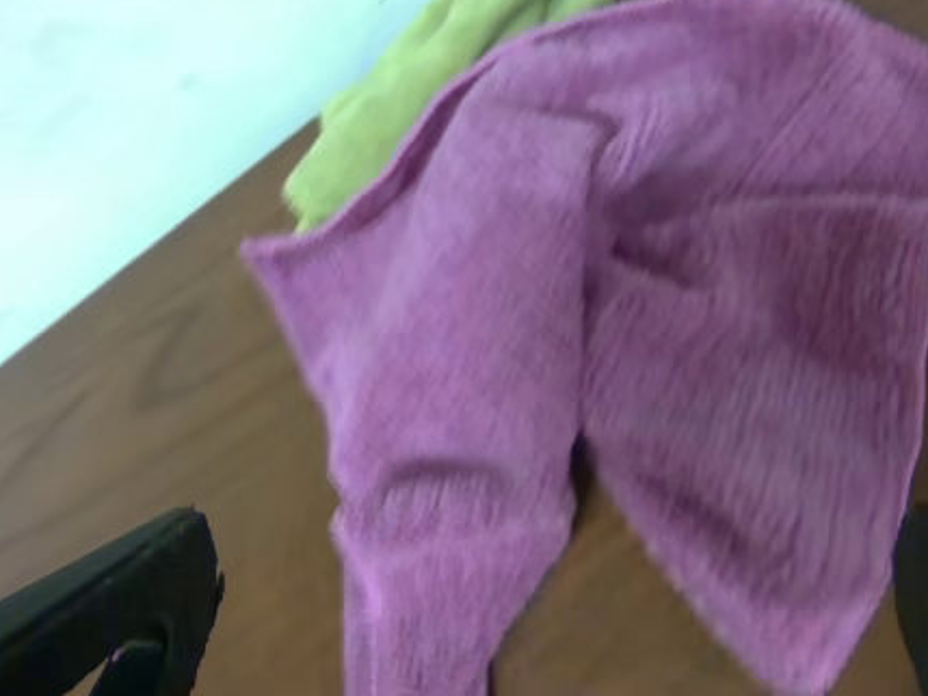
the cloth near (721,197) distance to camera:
204 mm
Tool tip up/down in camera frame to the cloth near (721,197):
Up
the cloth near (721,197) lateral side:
Right
